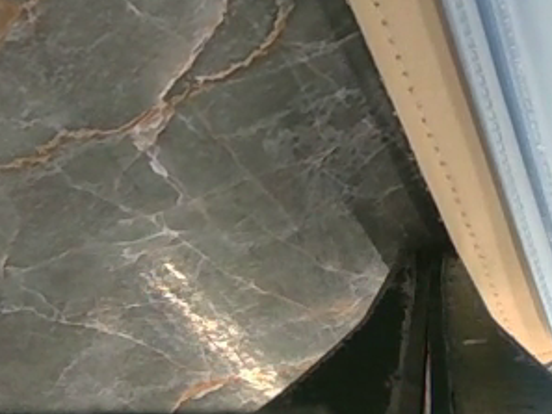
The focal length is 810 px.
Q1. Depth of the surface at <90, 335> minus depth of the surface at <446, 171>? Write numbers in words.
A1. Four centimetres

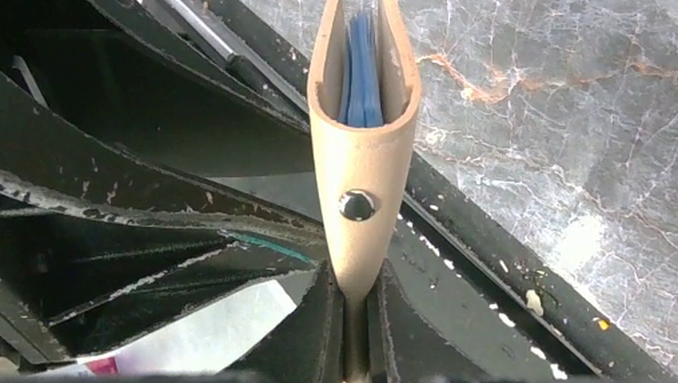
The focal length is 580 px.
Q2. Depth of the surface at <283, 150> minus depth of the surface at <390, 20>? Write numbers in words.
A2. Five centimetres

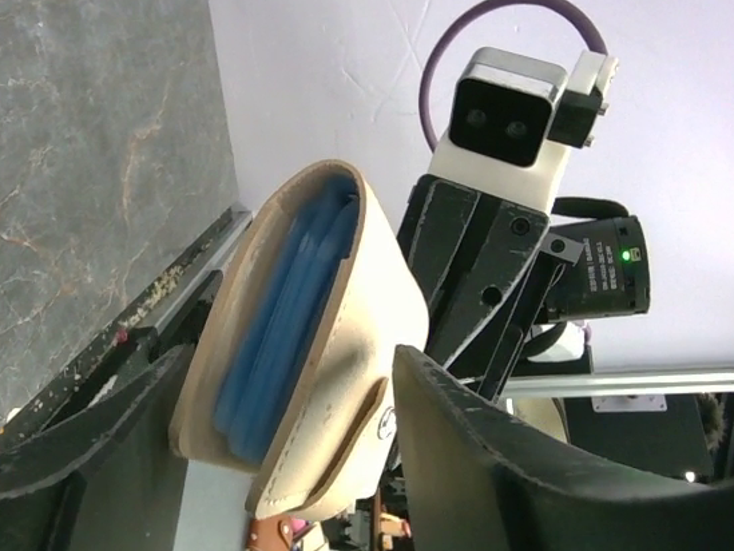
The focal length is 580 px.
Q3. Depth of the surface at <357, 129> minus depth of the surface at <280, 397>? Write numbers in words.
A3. Sixty-two centimetres

